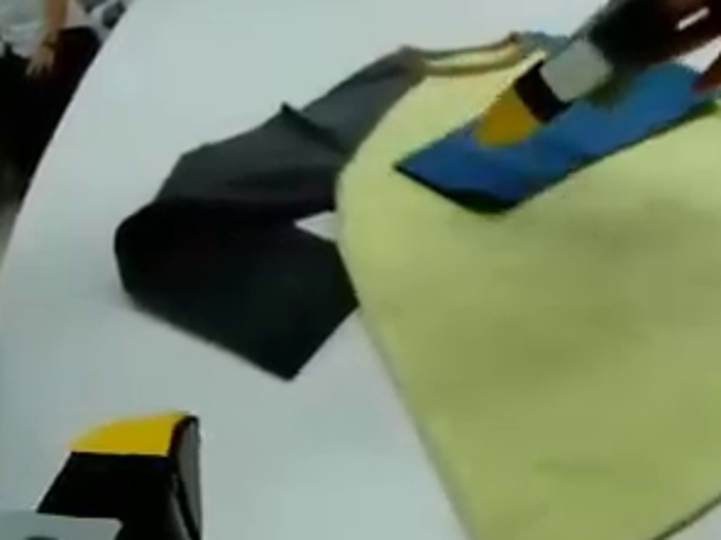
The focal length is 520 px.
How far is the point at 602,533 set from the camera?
16.0 centimetres

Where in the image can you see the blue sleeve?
(556,133)

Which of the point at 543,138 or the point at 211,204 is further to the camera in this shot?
the point at 543,138

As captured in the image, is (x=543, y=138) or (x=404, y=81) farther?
(x=404, y=81)

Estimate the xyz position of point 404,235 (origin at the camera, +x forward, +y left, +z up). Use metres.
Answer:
(0.294, -0.025, 0.019)

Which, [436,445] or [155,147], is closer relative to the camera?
[436,445]

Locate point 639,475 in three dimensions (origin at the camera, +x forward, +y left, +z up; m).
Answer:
(0.172, -0.101, -0.086)

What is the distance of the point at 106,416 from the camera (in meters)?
0.237

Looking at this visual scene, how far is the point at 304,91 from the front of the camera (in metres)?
0.454

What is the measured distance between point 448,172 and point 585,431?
0.629 ft

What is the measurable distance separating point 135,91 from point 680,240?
1.802 ft

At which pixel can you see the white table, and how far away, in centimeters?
[191, 79], 52.4 centimeters

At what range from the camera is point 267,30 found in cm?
60.7

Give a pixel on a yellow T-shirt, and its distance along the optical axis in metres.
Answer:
[629, 301], 0.231 metres

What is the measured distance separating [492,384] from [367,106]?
0.269 m

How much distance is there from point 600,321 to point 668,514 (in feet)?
0.333

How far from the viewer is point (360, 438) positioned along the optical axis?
0.213m

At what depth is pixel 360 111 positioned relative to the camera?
0.405 m

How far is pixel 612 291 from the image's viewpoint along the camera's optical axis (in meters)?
0.238

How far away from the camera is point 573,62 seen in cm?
20.6
